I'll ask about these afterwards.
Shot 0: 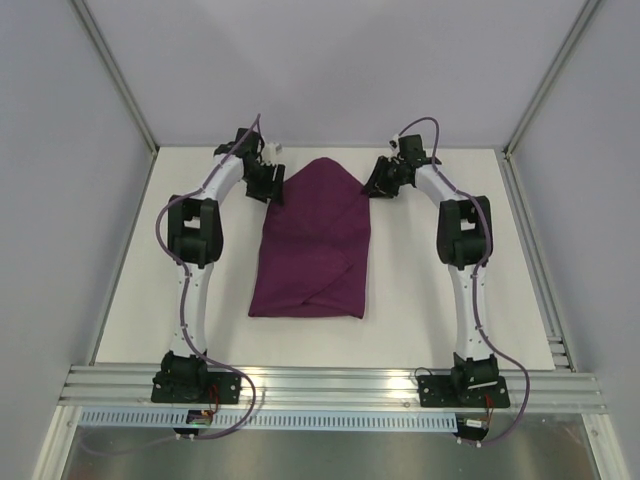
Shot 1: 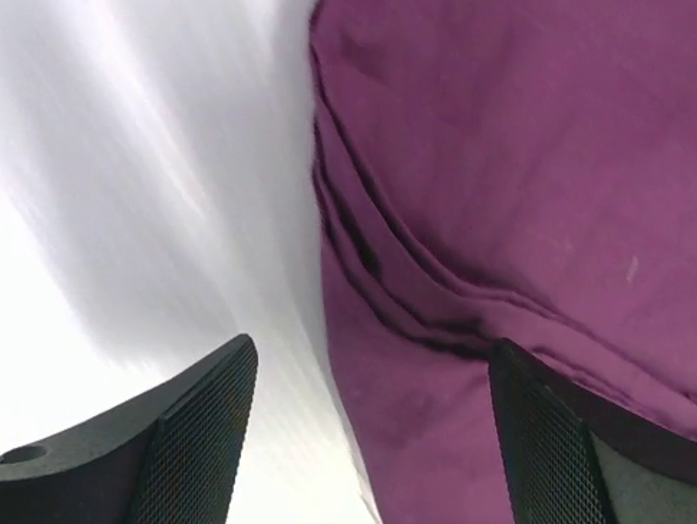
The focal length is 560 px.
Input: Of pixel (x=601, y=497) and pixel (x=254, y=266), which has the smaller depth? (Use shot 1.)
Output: pixel (x=601, y=497)
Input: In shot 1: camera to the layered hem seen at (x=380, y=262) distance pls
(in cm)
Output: 15.4
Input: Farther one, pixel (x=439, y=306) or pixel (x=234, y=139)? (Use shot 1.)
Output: pixel (x=439, y=306)
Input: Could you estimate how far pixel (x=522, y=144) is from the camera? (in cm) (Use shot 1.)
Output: 14.8
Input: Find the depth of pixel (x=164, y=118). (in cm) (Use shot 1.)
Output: 13.0
